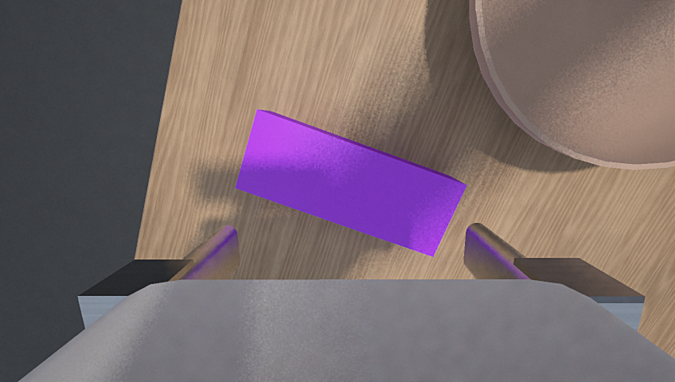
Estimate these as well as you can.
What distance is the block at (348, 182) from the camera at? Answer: 0.202 m
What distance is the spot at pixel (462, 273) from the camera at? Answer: 0.251 m
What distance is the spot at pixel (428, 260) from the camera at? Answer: 0.250 m
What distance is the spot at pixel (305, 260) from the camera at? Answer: 0.254 m
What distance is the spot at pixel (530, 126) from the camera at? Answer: 0.162 m
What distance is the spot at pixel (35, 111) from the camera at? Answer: 0.989 m
